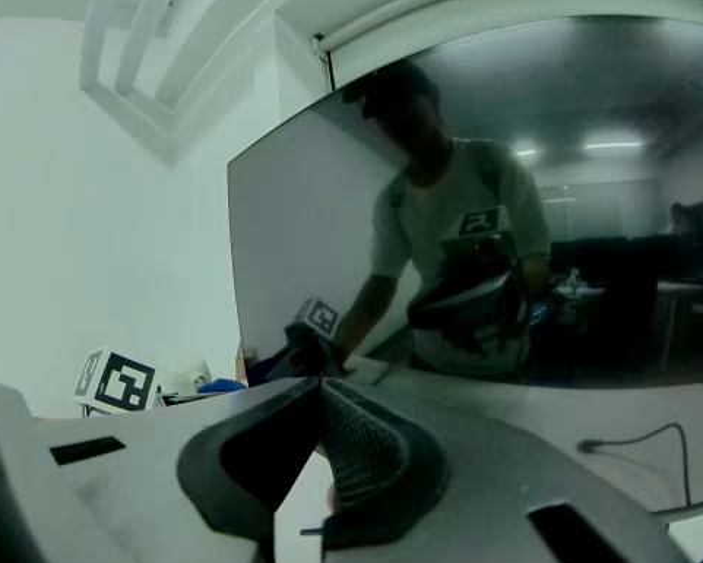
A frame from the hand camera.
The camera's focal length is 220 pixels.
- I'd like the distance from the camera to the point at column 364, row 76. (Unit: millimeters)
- 137 millimeters
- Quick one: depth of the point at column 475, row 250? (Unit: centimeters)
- 13.3 centimeters
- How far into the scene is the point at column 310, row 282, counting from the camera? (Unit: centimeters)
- 19.5 centimeters
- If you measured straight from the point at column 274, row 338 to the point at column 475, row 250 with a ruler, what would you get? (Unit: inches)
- 8.4 inches
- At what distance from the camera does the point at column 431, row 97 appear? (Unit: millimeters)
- 117 millimeters
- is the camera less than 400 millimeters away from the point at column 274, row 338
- Yes
